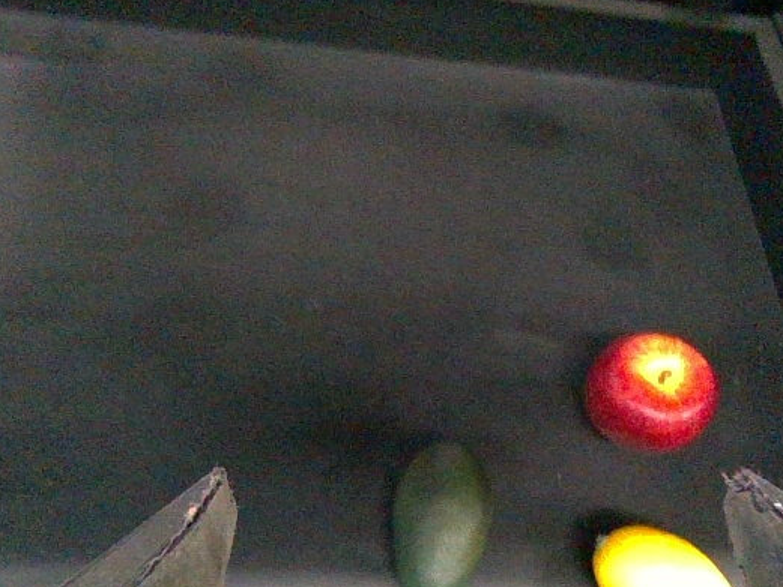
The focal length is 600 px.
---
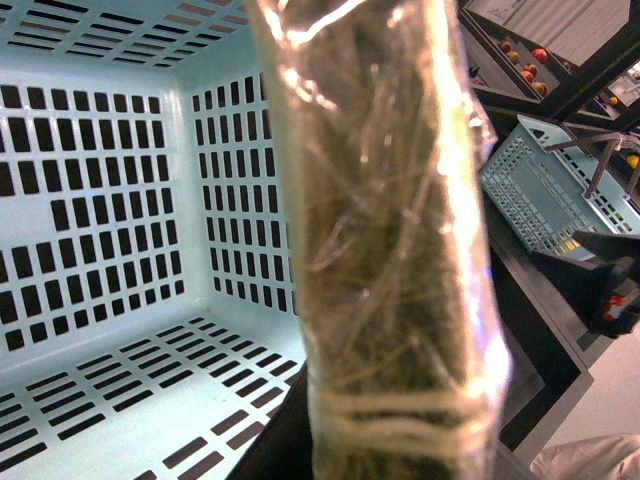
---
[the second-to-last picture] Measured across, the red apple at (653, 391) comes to 3.1 in.
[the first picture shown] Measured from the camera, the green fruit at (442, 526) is 12.8 in away.
